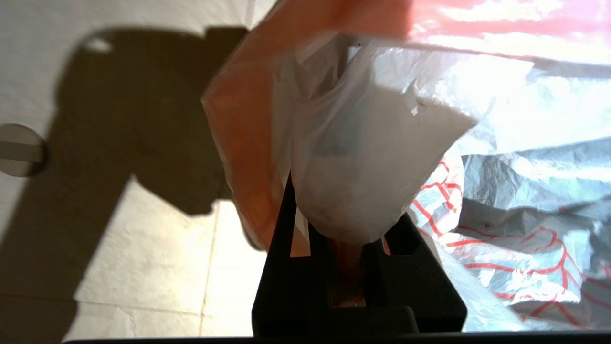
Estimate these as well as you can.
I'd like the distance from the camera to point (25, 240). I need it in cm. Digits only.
37.7
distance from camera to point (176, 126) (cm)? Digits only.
36.2
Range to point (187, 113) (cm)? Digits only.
35.9
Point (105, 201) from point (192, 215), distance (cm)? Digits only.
10.2
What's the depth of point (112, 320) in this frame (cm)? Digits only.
40.9
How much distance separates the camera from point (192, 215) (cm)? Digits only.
38.9
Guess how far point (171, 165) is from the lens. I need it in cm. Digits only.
37.3
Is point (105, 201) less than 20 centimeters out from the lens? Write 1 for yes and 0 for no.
0
